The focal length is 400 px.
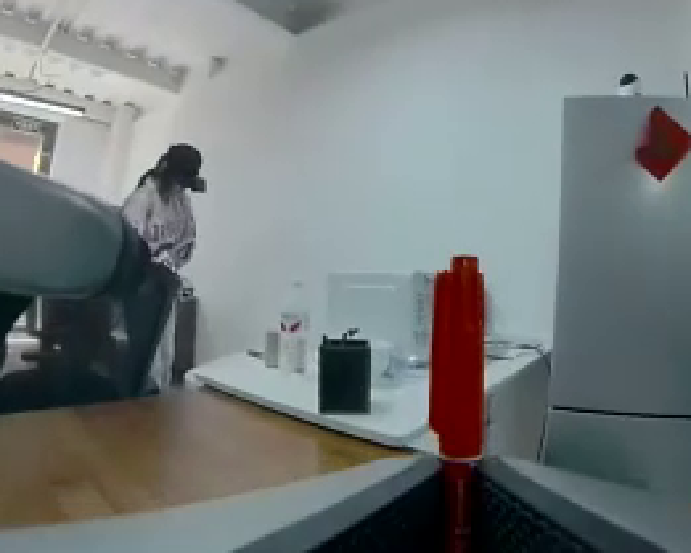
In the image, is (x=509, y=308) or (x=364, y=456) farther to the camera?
(x=509, y=308)

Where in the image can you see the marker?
(456,347)

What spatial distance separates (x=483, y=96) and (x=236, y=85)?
7.232ft

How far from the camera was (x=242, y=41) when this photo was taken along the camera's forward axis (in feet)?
10.172

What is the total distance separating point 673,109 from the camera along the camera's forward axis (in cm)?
71.6

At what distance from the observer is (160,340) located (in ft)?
3.235

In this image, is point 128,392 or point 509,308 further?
point 509,308

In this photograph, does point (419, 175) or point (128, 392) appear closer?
point (128, 392)

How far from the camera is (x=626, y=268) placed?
2.586 feet

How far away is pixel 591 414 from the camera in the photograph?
0.829 meters

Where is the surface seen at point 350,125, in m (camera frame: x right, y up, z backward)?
(0.005, 0.847, -2.207)

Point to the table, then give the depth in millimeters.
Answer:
(115, 453), 562 millimeters

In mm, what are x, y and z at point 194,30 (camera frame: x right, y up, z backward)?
(-1317, 1947, -3018)

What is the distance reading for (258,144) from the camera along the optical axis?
2807mm

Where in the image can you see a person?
(168, 231)

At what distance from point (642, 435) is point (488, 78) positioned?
5.234 feet

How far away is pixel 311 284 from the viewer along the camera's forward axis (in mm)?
2357

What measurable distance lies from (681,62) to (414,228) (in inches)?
54.17

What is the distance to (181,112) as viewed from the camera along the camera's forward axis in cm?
377.5

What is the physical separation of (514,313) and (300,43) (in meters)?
2.324
